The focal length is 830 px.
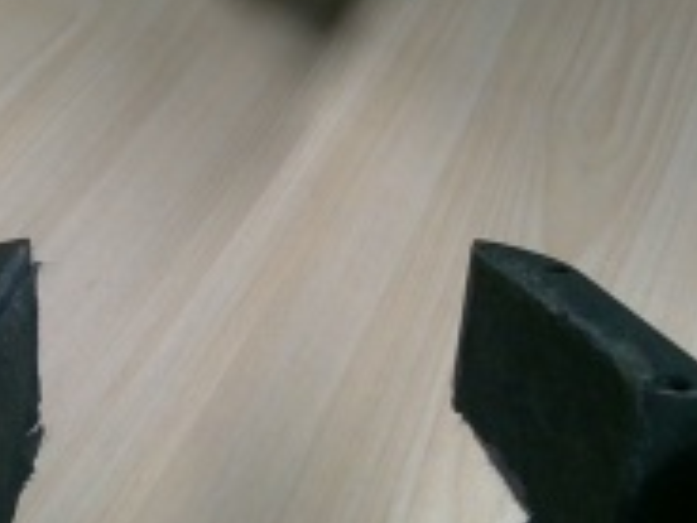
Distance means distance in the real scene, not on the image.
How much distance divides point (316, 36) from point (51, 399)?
0.150 meters

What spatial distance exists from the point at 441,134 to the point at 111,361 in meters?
0.122

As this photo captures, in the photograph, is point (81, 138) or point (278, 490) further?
point (81, 138)

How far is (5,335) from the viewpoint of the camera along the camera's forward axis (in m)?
0.081

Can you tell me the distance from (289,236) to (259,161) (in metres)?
0.028

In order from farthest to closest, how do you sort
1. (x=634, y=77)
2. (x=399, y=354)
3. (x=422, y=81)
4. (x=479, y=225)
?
(x=634, y=77)
(x=422, y=81)
(x=479, y=225)
(x=399, y=354)

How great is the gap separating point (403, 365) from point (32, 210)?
0.337ft

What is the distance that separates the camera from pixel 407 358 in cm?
20.6

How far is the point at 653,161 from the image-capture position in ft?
0.871

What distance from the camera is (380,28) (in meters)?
0.278

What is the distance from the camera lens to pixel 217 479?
0.579ft

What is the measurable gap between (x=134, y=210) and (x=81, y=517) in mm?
83

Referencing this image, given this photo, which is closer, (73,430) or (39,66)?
(73,430)

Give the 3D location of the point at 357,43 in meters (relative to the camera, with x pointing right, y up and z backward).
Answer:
(0.002, 0.070, -0.271)

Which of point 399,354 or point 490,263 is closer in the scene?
point 490,263

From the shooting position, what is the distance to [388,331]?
20.9 centimetres

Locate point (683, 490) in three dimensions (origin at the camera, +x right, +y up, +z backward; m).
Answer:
(0.028, -0.020, -0.079)

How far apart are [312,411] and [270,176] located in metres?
0.071

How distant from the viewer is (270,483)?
17.9cm

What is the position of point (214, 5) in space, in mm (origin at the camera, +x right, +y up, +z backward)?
(-45, 85, -269)

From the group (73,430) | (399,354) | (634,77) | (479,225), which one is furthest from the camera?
(634,77)

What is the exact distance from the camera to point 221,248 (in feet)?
0.696

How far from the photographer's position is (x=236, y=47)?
0.259 meters
